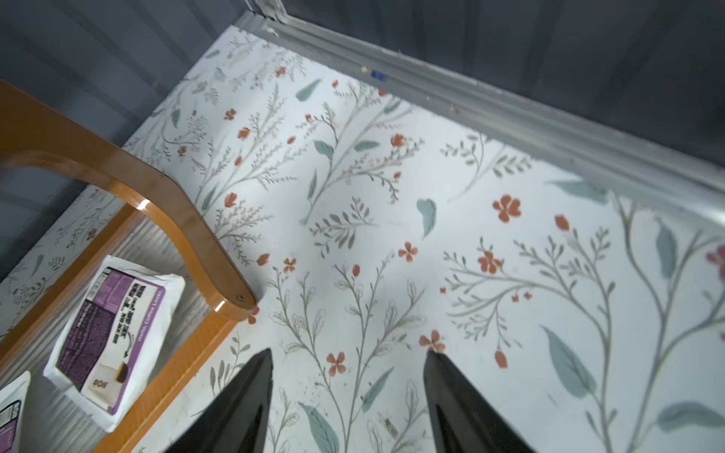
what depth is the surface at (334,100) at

About 25.6 cm

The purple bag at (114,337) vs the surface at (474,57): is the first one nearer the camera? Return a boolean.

True

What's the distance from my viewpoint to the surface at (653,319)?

About 12.9 cm

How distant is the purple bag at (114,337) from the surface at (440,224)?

About 25.8 cm

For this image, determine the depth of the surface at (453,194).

About 18.4 cm

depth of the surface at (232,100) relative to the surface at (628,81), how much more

About 13.8 cm

